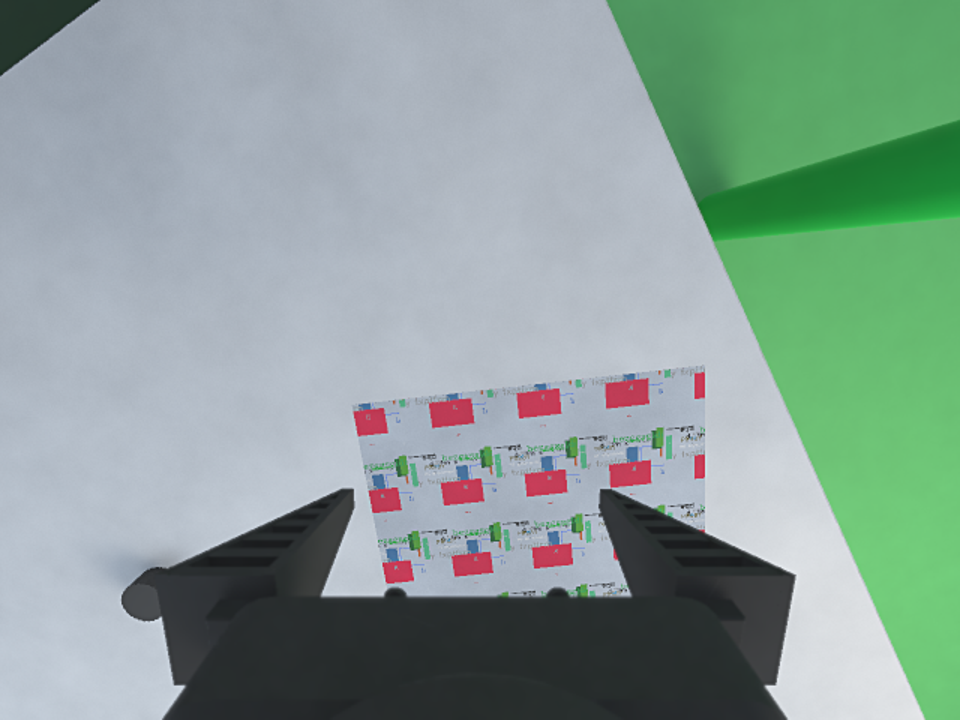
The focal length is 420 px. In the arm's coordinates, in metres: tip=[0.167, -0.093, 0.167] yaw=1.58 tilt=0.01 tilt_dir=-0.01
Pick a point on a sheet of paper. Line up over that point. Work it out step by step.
Sheet of paper: at (528, 480)
Where the gripper would land: (477, 405)
Offset right in the picture ≈ 0.033 m
Offset up in the picture ≈ -0.049 m
Picture right, in the arm's axes = (cos(yaw), sin(yaw)) = (cos(1.58), sin(1.58)) = (-0.009, 1.000)
Picture up, in the arm's axes = (-sin(yaw), cos(yaw)) = (-1.000, -0.009)
Move = offset right · picture right + offset up · picture up = 0.033 · (-0.009, 1.000) + (-0.049) · (-1.000, -0.009) = (0.049, 0.033) m
Goal = tip + move = (0.167, -0.093) + (0.049, 0.033) = (0.216, -0.060) m
Length of the move = √(0.049² + 0.033²) = 0.059 m
Already lined up (within 0.02 m)? 0.059 ≥ 0.02, so no
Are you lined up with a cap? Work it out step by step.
Cap: at (143, 597)
Where the gripper would land: (477, 405)
Offset right in the picture ≈ -0.208 m
Offset up in the picture ≈ -0.122 m
Picture right, in the arm's axes = (cos(yaw), sin(yaw)) = (cos(1.58), sin(1.58)) = (-0.009, 1.000)
Picture up, in the arm's axes = (-sin(yaw), cos(yaw)) = (-1.000, -0.009)
Move = offset right · picture right + offset up · picture up = -0.208 · (-0.009, 1.000) + (-0.122) · (-1.000, -0.009) = (0.124, -0.207) m
Goal = tip + move = (0.167, -0.093) + (0.124, -0.207) = (0.291, -0.300) m
Length of the move = √(0.124² + (-0.207)²) = 0.241 m
Lined up (within 0.02 m)? 0.241 ≥ 0.02, so no
